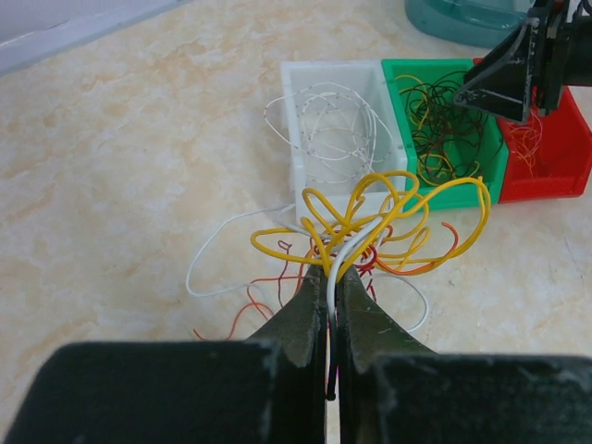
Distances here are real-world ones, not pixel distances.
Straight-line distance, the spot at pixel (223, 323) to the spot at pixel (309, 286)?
roughly 13 inches
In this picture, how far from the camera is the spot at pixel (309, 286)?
roughly 5 inches
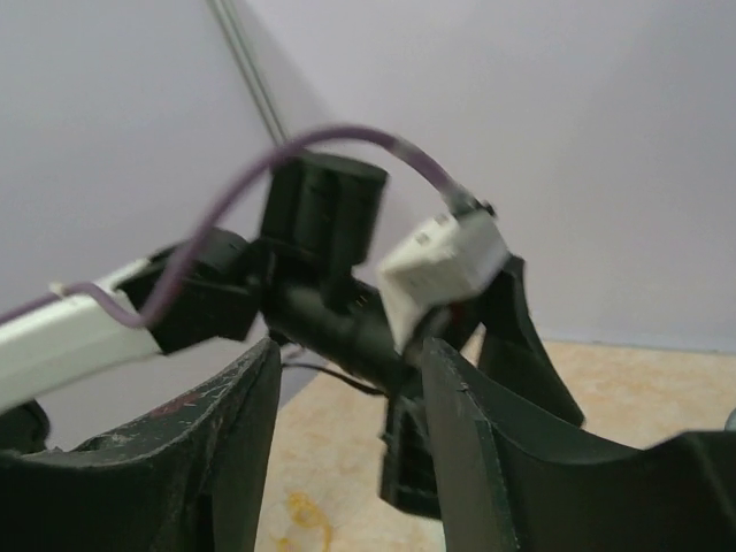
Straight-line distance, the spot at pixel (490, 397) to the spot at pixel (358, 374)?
roughly 8 inches
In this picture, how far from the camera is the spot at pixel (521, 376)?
roughly 12 inches
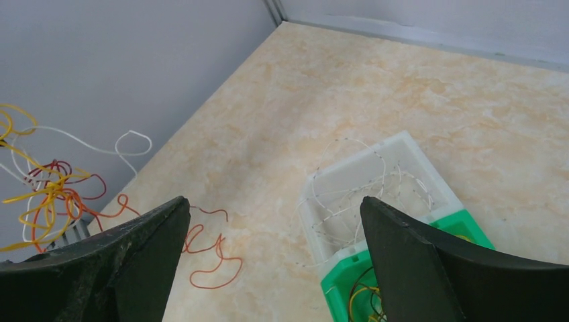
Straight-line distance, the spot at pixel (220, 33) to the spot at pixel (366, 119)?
roughly 18 inches
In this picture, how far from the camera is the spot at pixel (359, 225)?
roughly 16 inches
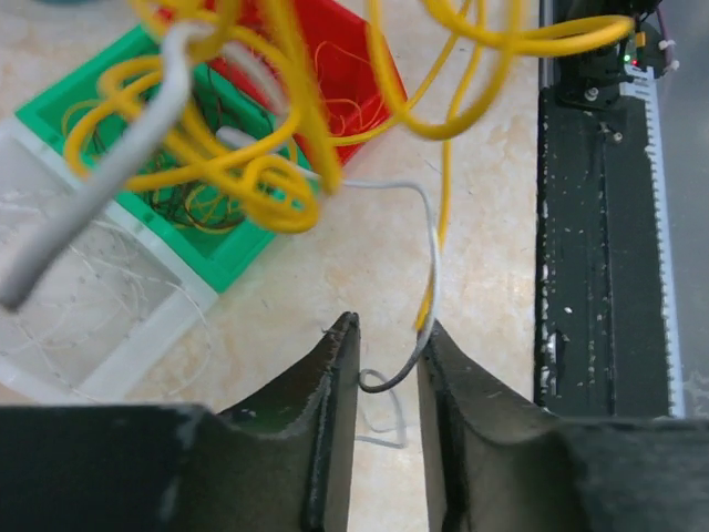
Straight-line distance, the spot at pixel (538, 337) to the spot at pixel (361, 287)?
roughly 6 inches
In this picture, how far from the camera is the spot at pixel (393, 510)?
roughly 14 inches
